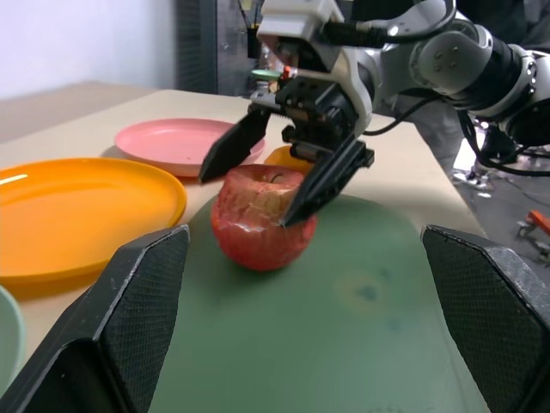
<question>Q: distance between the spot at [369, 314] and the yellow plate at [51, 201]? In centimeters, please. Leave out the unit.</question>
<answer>29.9</answer>
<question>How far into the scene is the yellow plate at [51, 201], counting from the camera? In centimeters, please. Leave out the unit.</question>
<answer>31.7</answer>
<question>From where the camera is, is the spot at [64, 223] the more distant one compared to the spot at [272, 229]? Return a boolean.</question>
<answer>true</answer>
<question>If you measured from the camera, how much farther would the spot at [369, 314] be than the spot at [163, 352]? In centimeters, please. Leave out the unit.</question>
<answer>14.4</answer>
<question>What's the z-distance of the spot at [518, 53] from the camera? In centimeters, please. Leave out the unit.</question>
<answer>28.7</answer>
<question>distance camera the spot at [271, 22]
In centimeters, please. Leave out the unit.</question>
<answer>19.9</answer>
